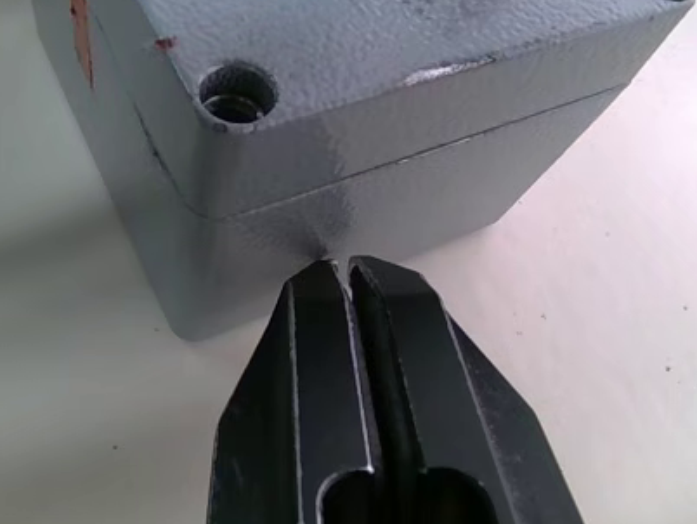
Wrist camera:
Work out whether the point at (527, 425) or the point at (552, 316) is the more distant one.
point at (552, 316)
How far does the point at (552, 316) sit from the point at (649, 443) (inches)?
1.2
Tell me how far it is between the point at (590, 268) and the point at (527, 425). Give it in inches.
3.7
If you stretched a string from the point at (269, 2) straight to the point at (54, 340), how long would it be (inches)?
2.8
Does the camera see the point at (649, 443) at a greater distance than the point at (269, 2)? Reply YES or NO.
YES
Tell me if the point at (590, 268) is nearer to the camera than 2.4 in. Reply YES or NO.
NO
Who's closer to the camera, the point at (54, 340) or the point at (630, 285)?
point at (54, 340)
